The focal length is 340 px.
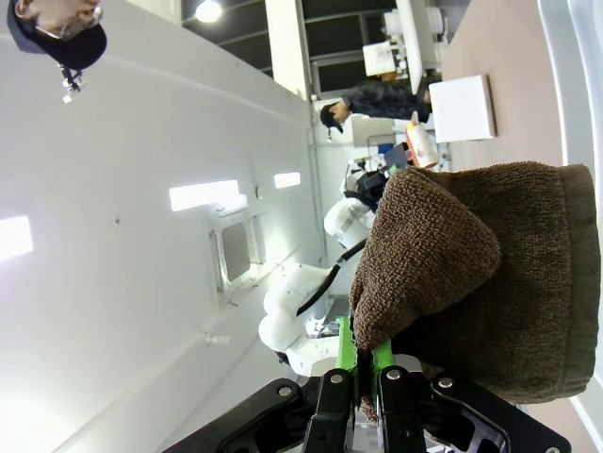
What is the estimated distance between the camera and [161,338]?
90.14 inches

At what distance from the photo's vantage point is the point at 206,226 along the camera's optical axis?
3.012m

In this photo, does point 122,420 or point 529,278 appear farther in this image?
point 122,420

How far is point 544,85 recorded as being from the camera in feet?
0.874

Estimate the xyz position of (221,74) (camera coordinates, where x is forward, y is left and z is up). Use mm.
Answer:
(3371, 806, 1751)

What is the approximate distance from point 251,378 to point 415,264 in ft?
12.044

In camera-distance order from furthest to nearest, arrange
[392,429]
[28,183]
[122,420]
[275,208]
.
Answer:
[275,208] → [122,420] → [28,183] → [392,429]

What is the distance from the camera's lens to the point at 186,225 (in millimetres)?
2709

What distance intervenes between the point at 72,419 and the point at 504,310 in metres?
2.122

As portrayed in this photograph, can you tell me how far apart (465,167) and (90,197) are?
1947 mm

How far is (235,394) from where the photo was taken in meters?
3.094

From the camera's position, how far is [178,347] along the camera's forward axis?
2.451m

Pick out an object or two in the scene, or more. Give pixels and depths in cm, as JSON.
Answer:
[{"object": "towel", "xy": [470, 263], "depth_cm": 11.1}]

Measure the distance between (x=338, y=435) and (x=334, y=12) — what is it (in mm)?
6718

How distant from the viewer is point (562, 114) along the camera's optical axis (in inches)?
8.08

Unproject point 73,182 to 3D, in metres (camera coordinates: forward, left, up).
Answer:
(1.665, 1.280, 0.310)

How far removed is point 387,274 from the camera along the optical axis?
11.7cm

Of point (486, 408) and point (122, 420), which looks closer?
point (486, 408)
